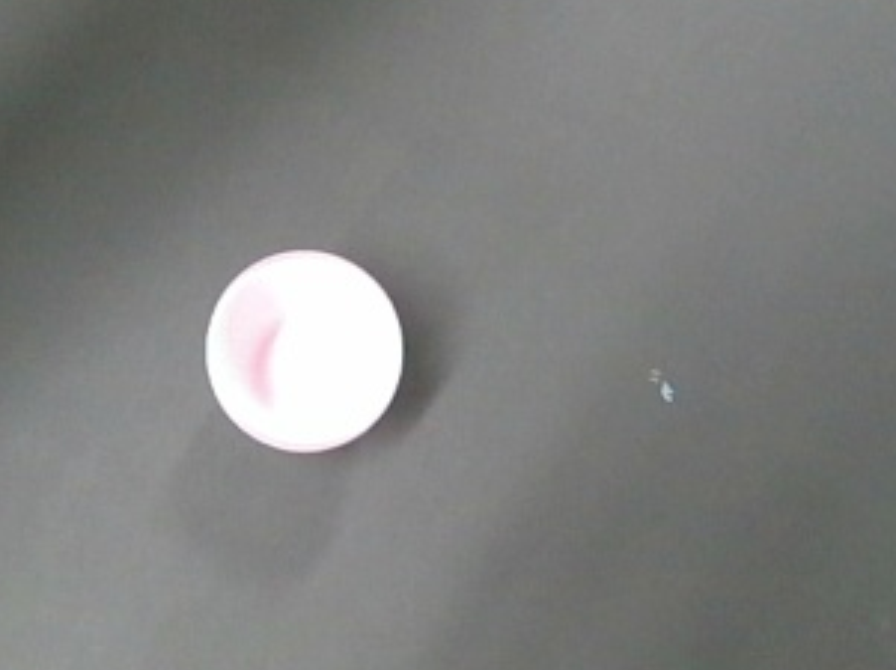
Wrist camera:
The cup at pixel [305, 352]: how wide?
about 7.6 centimeters
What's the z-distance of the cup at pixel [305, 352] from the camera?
about 48.5 centimeters
